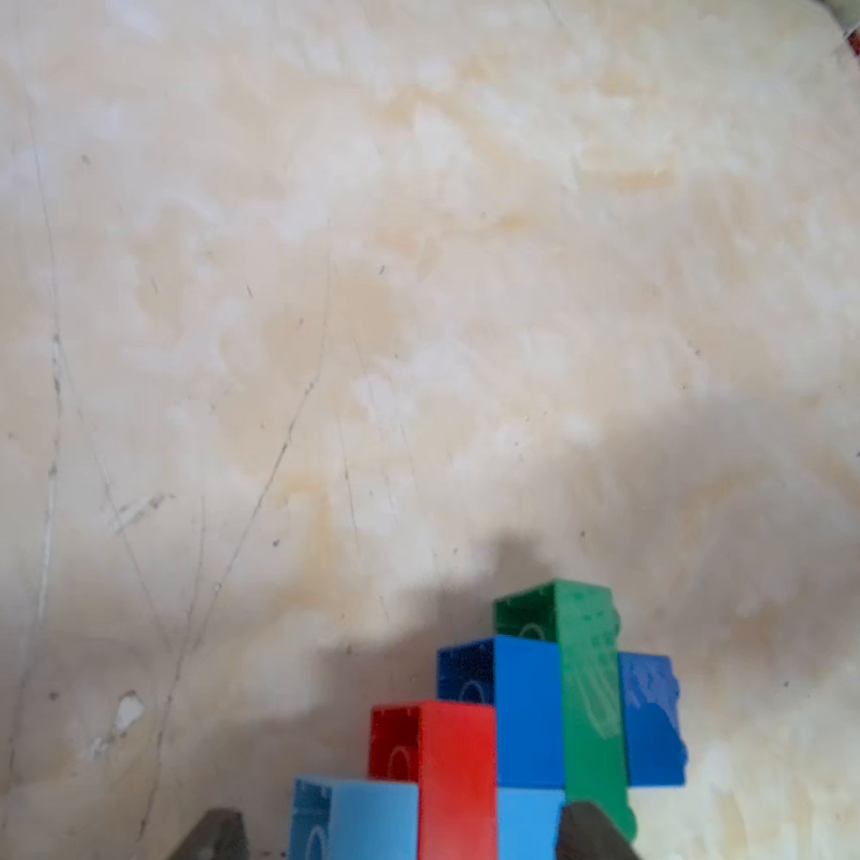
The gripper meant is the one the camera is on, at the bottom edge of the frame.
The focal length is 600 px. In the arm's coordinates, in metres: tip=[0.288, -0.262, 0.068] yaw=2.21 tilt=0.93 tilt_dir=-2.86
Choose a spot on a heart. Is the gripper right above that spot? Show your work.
Heart: pixel (495, 773)
Going straight down, the gripper lands at: (338, 820)
Gap right in the image ~ 0.037 m
Gap up in the image ~ 0.008 m
Image right, in the arm's axes = (cos(yaw), sin(yaw)) = (cos(2.21), sin(2.21)) = (-0.597, 0.803)
Image up, in the arm's axes = (-sin(yaw), cos(yaw)) = (-0.803, -0.597)
Move = gap right * image right + gap up * image up = 0.037 * (-0.597, 0.803) + 0.008 * (-0.803, -0.597) = (-0.029, 0.025) m
New position = tip + move = (0.288, -0.262) + (-0.029, 0.025) = (0.259, -0.237) m
Distance to move = sqrt((-0.029)**2 + 0.025**2) = 0.038 m
Lined up (within 0.02 m)? 0.038 >= 0.02, so no
